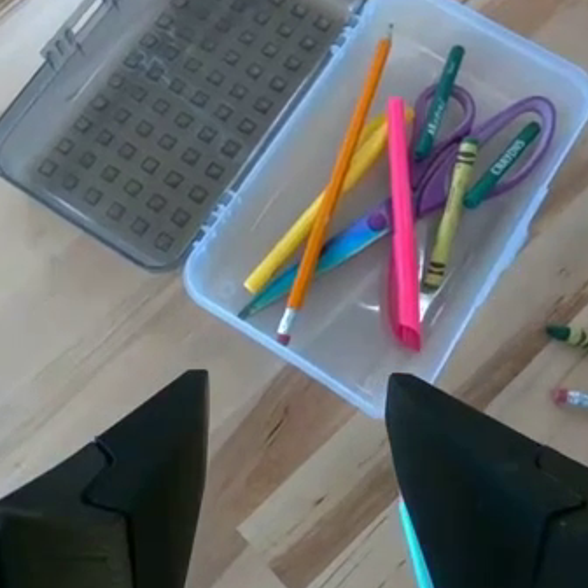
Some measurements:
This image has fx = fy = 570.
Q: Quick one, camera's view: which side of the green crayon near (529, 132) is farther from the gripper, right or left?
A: right
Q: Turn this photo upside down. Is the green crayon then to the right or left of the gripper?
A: left
